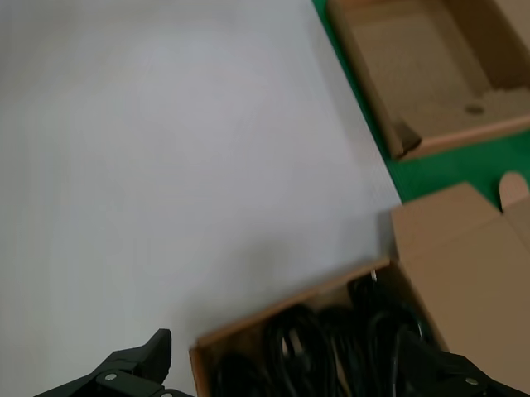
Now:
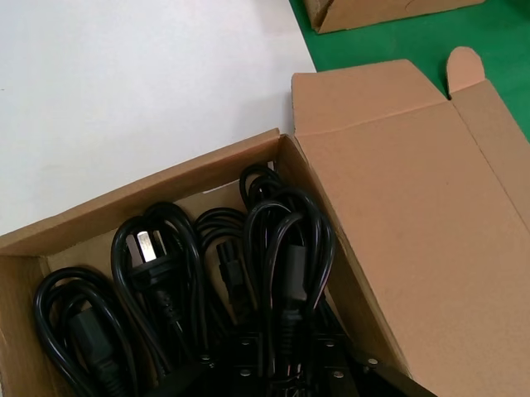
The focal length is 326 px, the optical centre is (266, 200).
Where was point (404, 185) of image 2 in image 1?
[478, 294]
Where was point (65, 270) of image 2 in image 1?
[232, 357]
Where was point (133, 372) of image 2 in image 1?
out of view
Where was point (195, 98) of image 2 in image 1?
[308, 217]
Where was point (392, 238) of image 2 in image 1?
[475, 339]
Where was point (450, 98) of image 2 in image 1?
[502, 212]
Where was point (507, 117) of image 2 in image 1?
out of view
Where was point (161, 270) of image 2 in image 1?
[308, 362]
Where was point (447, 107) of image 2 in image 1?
[501, 220]
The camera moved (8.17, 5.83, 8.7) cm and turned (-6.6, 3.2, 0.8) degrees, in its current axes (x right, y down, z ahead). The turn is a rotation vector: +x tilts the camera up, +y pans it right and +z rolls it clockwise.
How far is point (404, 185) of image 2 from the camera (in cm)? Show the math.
Match in image 1: (478, 294)
Lens distortion: small
Without the rotation = (478, 294) rotated by (6.6, -3.2, -0.8) degrees = (449, 249)
Shift in y = 249 − 185 = 64 px
Pixels from centre = 249 − 200 = 49 px
Depth = (focal length × move down − pixels from centre × move ahead) ÷ shift = (326 × 5.83 − 49 × 8.7) ÷ 64 = (1900.58 − 426.3) ÷ 64 = 1474.28 ÷ 64 = 23.0 cm
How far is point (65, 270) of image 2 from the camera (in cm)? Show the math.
Match in image 1: (232, 357)
Lens distortion: small
Without the rotation = (232, 357) rotated by (6.6, -3.2, -0.8) degrees = (217, 314)
Shift in x = 217 − 65 = 152 px
Pixels from centre = 217 − 266 = -49 px
Depth = (focal length × move right − pixels from centre × move ahead) ÷ shift = (326 × 8.17 − (-49) × 8.7) ÷ 152 = (2663.42 − (-426.3)) ÷ 152 = 3089.72 ÷ 152 = 20.3 cm
